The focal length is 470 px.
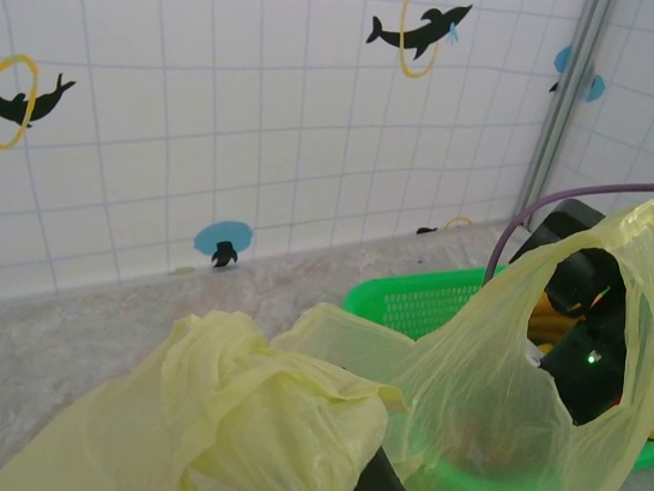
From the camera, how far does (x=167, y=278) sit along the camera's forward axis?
678 millimetres

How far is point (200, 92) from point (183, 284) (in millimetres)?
256

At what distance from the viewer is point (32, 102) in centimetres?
51.2

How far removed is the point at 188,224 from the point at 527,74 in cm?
63.0

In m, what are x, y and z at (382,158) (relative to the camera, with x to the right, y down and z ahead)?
(0.091, -0.142, 0.770)

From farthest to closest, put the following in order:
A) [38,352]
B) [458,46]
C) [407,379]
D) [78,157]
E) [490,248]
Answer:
[490,248], [458,46], [78,157], [38,352], [407,379]

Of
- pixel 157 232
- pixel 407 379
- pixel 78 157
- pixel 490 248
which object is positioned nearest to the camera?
pixel 407 379

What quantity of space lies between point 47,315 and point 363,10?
56.5 centimetres

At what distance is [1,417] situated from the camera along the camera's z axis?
1.436 feet

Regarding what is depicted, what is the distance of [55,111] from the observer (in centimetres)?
52.7

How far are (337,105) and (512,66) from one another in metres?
0.34

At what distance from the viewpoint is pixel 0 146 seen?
0.52m

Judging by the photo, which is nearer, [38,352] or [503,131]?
[38,352]

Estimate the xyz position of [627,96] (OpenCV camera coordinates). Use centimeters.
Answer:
(50.4, -25.0, 78.7)

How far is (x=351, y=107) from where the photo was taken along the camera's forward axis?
69.8 centimetres

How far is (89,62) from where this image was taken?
1.700 feet

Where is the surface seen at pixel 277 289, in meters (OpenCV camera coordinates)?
(-0.070, 0.062, 0.662)

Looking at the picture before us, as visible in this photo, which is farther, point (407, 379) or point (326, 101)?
point (326, 101)

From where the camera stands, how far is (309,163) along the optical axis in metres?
0.71

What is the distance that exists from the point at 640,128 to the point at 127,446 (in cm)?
87.2

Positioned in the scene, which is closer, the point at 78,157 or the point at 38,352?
the point at 38,352

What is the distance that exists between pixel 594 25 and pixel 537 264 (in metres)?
0.76

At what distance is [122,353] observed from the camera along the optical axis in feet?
1.72
